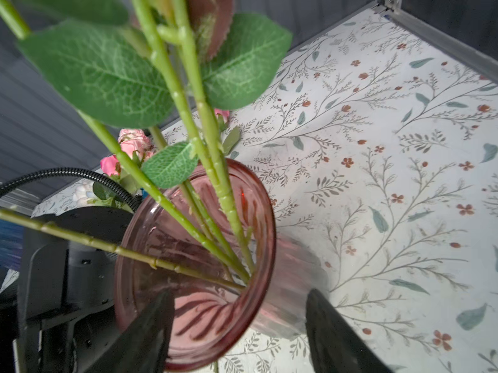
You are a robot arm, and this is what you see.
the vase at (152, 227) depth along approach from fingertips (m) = 0.048
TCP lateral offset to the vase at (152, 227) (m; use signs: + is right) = -0.055
